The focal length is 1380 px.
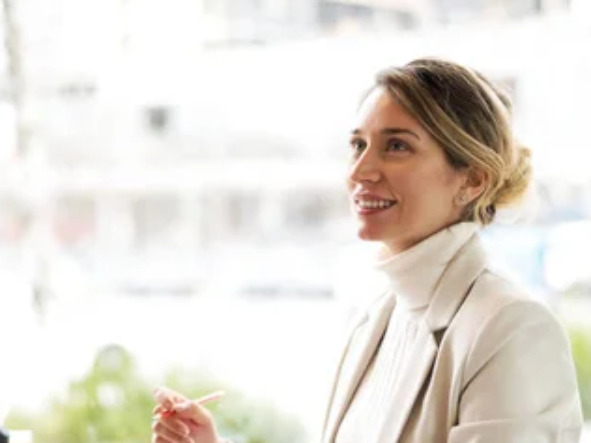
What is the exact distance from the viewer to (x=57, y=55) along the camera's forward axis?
5077 mm

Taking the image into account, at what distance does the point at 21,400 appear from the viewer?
465 centimetres

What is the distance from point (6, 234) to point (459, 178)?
2.91 m

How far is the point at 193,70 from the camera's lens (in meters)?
4.99

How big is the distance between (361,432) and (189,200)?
2.63 m

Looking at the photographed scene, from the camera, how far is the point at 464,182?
2.32 meters

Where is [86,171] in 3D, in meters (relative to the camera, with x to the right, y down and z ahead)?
(-0.75, -0.18, 4.96)

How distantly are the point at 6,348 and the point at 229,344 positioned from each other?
2.55ft

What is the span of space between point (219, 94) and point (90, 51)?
53 cm

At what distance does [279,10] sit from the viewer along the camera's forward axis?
504 centimetres

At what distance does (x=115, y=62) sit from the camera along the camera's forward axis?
5052mm

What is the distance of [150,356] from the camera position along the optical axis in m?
4.81

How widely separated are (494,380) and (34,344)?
3.07m

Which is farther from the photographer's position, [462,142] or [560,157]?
[560,157]

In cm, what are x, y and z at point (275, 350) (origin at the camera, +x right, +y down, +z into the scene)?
(-7, 45, 484)

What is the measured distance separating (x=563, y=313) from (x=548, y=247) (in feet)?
0.79

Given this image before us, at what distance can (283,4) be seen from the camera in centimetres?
504

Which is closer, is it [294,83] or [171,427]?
[171,427]

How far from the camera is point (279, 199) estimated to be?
4858 mm

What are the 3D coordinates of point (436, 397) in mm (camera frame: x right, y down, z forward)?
(222, 276, 2164)
